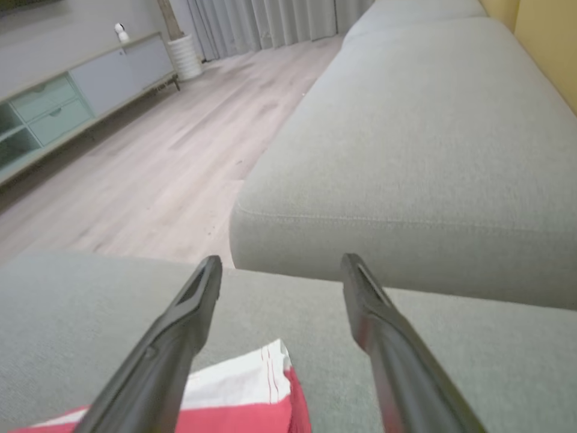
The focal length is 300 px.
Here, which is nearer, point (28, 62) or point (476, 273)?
point (476, 273)

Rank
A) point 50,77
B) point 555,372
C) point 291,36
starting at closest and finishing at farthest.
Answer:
point 555,372 < point 50,77 < point 291,36

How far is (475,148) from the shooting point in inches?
17.13

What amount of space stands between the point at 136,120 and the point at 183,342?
2723mm

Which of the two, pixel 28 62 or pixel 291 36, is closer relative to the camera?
pixel 28 62

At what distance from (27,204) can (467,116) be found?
2.091m

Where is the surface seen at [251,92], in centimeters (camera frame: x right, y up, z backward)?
(-27.8, 92.0, -226.6)

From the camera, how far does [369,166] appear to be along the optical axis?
18.00 inches

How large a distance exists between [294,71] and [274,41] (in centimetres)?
124.7

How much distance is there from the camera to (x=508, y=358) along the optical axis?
206 millimetres

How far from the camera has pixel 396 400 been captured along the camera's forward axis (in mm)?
60

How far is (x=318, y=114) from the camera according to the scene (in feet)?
2.146

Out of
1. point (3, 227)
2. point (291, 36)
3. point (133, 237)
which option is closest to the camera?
point (133, 237)

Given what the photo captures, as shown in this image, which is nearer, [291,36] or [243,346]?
[243,346]

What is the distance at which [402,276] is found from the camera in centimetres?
40.0

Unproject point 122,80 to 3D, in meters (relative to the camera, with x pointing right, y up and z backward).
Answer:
(-1.265, 1.036, -2.260)

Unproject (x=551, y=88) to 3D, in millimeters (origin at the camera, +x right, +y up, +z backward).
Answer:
(489, 238, -567)

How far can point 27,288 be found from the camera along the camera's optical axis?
39.0 cm

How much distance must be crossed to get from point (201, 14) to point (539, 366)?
4.221 meters

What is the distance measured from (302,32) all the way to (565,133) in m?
3.385

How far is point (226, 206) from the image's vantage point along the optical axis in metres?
1.118

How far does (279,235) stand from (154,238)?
771mm

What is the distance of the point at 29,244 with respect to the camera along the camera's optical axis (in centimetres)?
124.2
